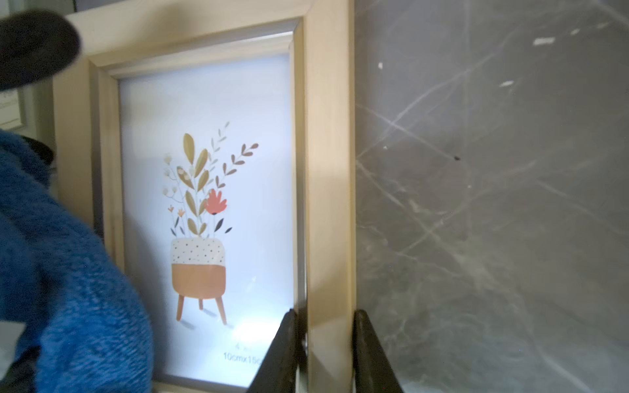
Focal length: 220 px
Estimate the real-world distance between point (216, 84) and point (566, 378). In inches, please. Number only.
7.1
What's the z-distance of point (161, 125) from the camera? In inches, please. Number only.
4.3
how far is point (161, 125) from point (297, 303) in real life
In inches, please. Number only.
4.0
If I'm looking through this camera, how far away is point (566, 378)? In inches, please. Number only.
3.3
Guess how far point (135, 199) is from the lens. In inches, please. Number only.
4.4
Distance of point (505, 348) from the lens? In inches, please. Number only.
3.4
